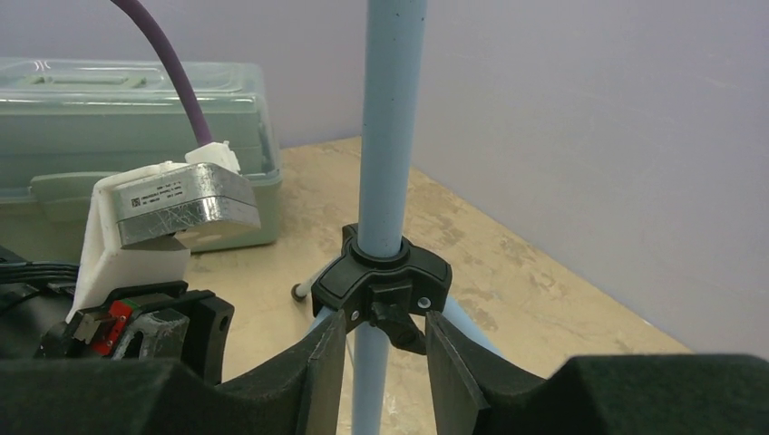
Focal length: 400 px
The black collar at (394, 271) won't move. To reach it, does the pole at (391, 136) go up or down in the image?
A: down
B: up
A
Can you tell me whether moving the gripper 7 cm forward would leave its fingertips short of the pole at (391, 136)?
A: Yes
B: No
B
